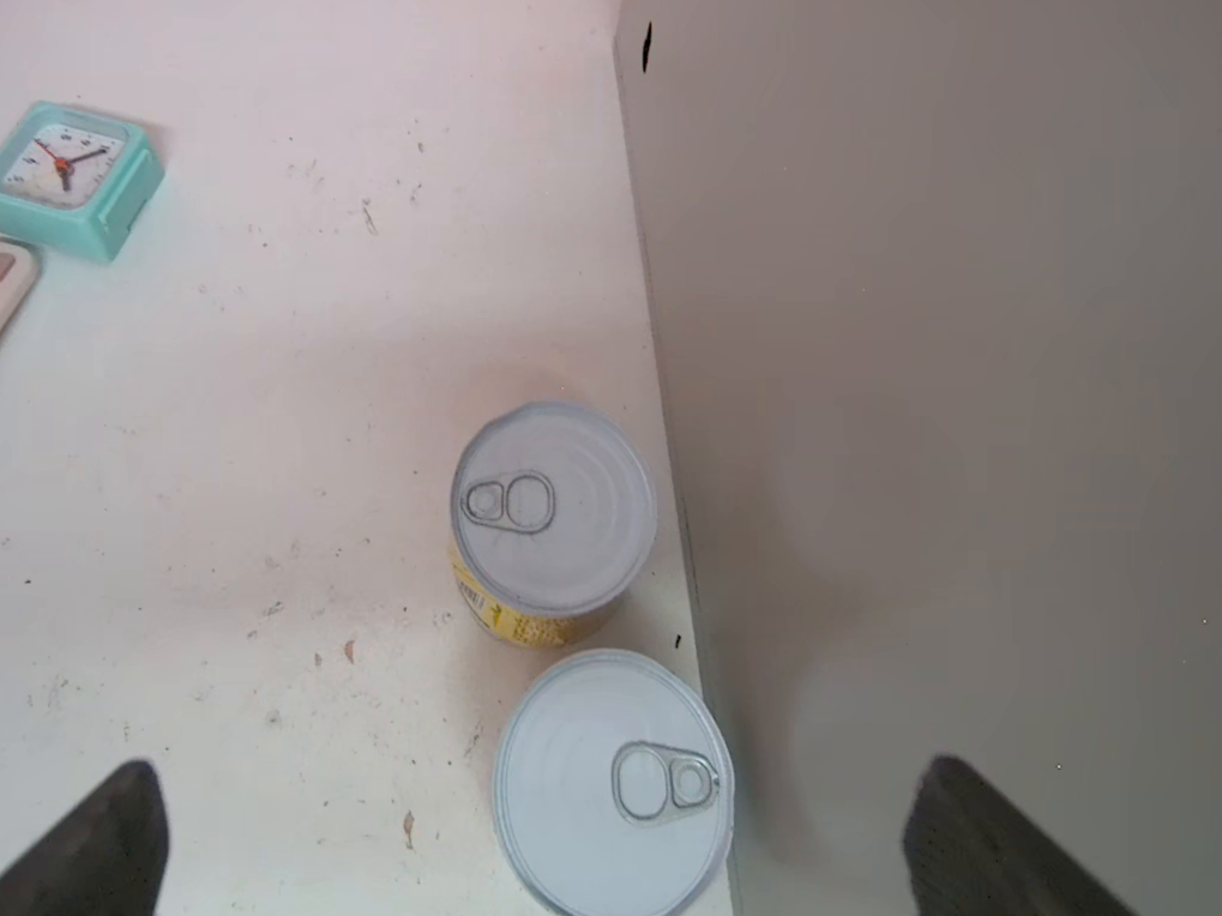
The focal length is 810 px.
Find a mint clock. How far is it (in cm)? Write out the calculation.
Position in the image: (66, 185)
Edges: (7, 140), (135, 219)
Apparent span = √((135 − 7)² + (219 − 140)²) = 150 px
Actual span ≈ 7.0 cm
Distance = focal length × actual span ÷ apparent span = 810 × 7.0 ÷ 150 = 37.8 cm
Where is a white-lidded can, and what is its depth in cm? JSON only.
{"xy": [611, 765], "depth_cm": 25.1}
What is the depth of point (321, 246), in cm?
40.4
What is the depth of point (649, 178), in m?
0.40
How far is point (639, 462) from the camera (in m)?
0.29
